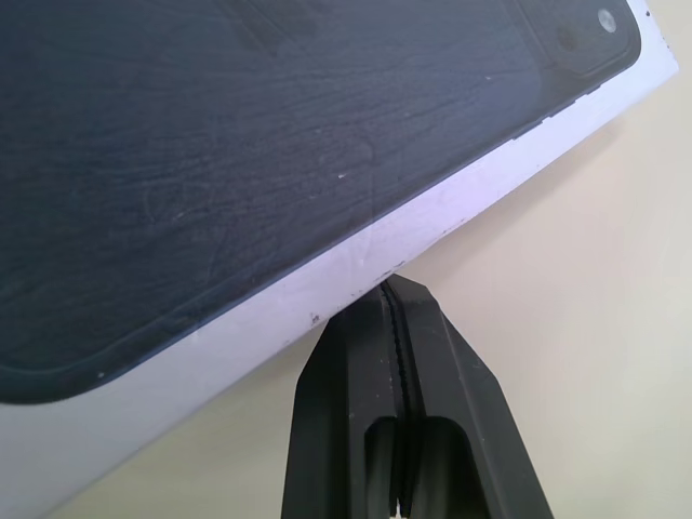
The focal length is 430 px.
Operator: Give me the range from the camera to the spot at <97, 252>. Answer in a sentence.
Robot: The spot at <97, 252> sits about 2.4 in away.
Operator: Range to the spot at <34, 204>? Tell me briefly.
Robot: Somewhere near 2.3 in.
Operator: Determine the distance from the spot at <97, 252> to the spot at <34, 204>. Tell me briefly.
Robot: Around 0.4 in.
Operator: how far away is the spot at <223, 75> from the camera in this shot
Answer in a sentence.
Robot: The spot at <223, 75> sits about 2.7 in away.
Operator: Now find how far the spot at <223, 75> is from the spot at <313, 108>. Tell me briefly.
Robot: 0.6 in
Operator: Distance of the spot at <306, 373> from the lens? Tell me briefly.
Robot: Looks like 2.7 in.
